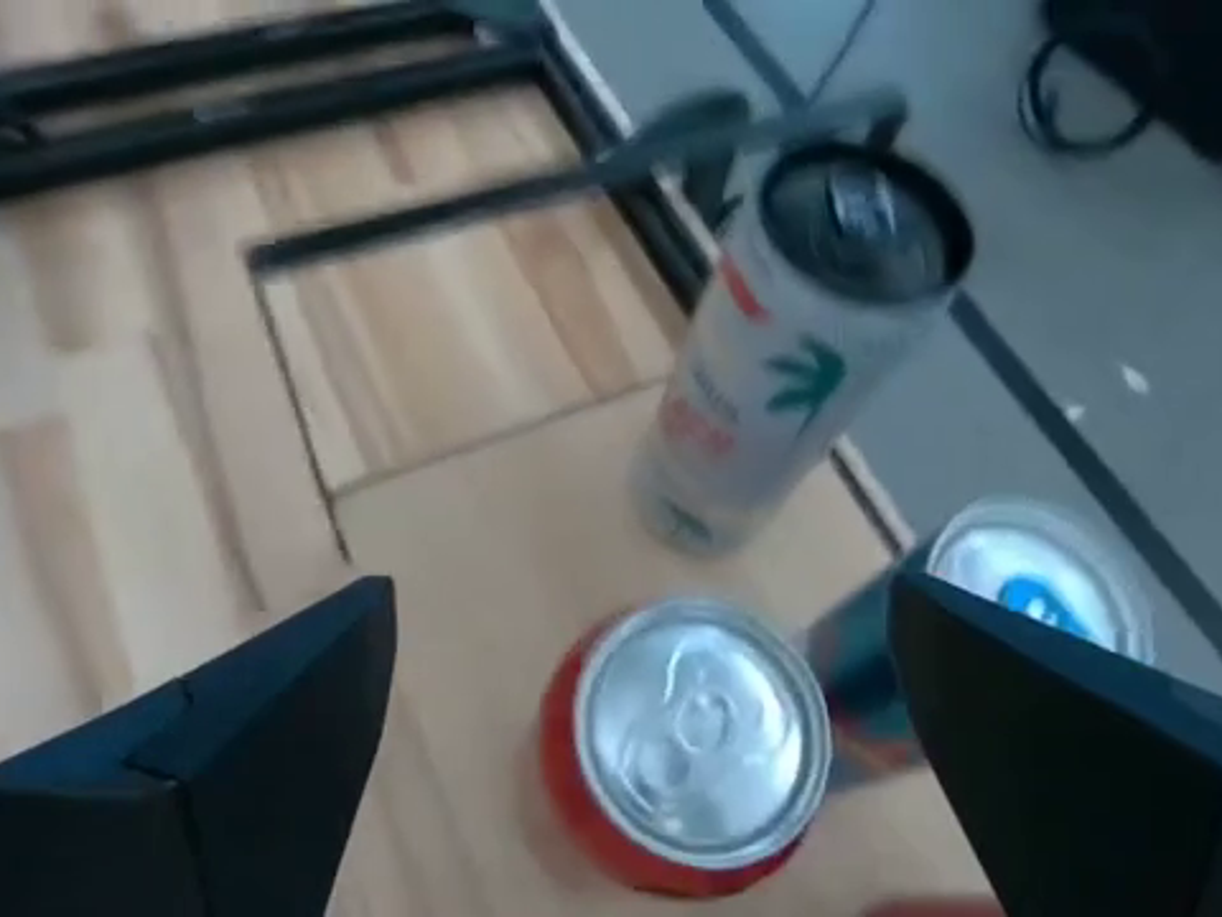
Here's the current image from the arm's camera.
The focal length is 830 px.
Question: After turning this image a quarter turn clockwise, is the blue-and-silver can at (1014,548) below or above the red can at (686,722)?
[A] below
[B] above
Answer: [A] below

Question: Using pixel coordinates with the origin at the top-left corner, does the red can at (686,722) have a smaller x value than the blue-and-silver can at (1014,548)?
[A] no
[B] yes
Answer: [B] yes

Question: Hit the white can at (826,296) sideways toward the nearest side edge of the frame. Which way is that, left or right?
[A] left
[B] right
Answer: [B] right

